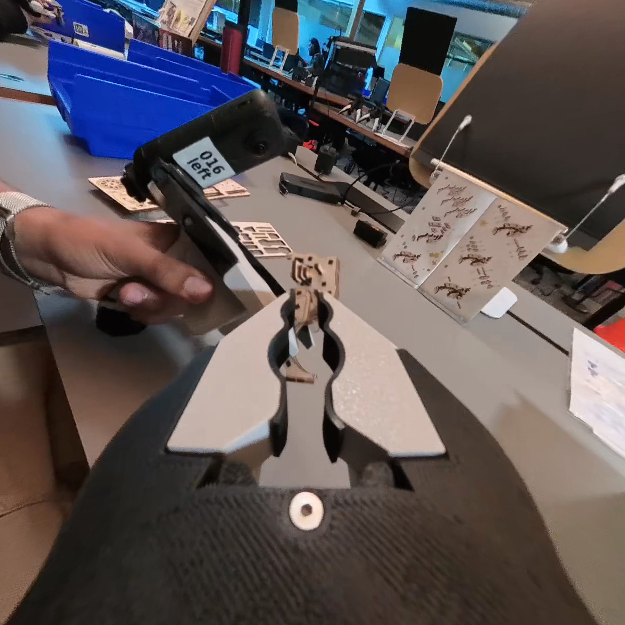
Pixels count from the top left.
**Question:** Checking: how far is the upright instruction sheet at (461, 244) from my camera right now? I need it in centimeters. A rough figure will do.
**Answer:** 42 centimetres

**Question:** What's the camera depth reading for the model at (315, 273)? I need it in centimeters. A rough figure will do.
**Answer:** 18 centimetres

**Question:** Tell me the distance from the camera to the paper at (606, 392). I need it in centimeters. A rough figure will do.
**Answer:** 41 centimetres

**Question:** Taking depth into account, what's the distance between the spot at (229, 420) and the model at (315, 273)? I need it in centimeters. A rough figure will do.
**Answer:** 13 centimetres

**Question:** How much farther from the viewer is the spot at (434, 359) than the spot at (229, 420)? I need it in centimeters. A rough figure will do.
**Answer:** 27 centimetres

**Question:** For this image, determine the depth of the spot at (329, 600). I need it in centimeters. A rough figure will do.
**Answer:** 4 centimetres

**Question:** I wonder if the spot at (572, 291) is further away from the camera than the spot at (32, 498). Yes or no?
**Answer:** Yes

